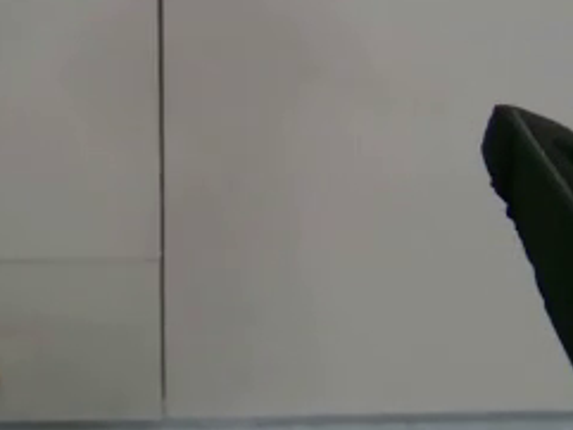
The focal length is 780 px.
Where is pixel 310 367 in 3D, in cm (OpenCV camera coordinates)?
(1.6, 13.2, 70.6)

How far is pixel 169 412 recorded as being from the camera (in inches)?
28.92

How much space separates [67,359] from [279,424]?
253 millimetres

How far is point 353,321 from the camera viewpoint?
2.156ft

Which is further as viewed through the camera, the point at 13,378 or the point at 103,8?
the point at 13,378

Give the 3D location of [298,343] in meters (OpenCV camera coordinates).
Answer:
(0.006, 0.107, 0.671)

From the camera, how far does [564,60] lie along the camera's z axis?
1.561ft

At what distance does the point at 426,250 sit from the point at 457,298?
0.074 m

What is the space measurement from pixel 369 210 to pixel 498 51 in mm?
143

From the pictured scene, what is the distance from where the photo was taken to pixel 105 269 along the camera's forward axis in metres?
0.554

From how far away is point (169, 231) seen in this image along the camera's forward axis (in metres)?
0.534

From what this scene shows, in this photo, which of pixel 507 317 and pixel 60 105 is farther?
pixel 507 317

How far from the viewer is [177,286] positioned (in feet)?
1.912

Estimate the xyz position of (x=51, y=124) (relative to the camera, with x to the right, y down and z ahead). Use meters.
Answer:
(-0.140, -0.053, 0.441)

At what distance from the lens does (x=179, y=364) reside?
26.40 inches

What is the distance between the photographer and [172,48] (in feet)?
1.367

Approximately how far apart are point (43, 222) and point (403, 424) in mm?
464

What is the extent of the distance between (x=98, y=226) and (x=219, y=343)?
7.13 inches

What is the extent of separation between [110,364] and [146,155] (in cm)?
25.2

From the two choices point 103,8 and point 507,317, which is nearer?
point 103,8

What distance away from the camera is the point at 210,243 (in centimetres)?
55.0
